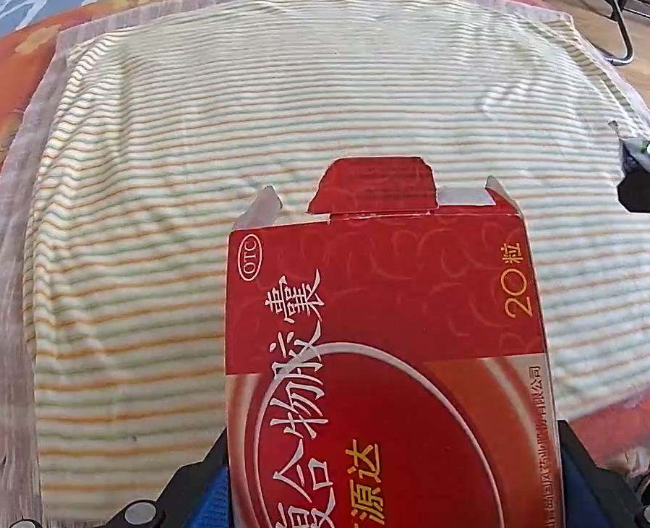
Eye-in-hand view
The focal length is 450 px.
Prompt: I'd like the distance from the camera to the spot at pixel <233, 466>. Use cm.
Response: 8.9 centimeters

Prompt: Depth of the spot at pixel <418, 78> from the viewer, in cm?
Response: 35.2 centimeters

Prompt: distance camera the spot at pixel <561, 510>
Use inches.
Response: 3.0 inches

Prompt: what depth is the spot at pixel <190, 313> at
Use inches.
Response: 9.0 inches

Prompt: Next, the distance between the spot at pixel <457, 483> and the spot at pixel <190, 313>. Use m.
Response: 0.179 meters

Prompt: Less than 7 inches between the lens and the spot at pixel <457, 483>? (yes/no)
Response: yes

